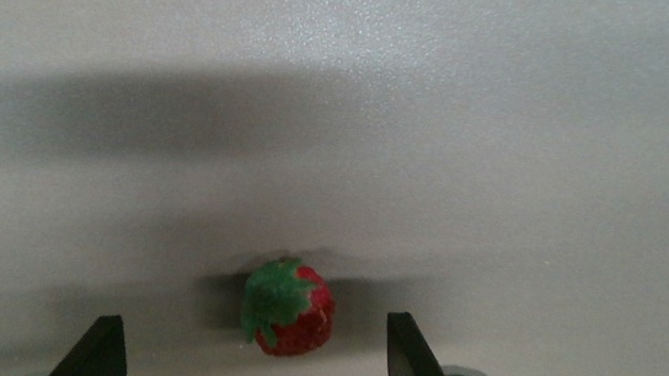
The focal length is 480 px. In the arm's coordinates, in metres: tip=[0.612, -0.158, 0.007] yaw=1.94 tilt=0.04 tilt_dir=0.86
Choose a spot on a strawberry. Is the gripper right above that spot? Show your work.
Strawberry: at (289, 304)
Spot straight below the gripper: (257, 328)
Gap right in the picture: about 0.010 m
Gap up in the picture: about 0.013 m
Picture right, in the arm's axes = (cos(yaw), sin(yaw)) = (cos(1.94), sin(1.94)) = (-0.361, 0.933)
Picture up, in the arm's axes = (-sin(yaw), cos(yaw)) = (-0.933, -0.361)
Move = gap right * picture right + gap up * picture up = 0.010 * (-0.361, 0.933) + 0.013 * (-0.933, -0.361) = (-0.016, 0.005) m
Goal = tip + move = (0.612, -0.158) + (-0.016, 0.005) = (0.596, -0.153) m
Length of the move = sqrt((-0.016)^2 + 0.005^2) = 0.017 m
Lined up (within 0.02 m)? 0.017 < 0.02, so yes
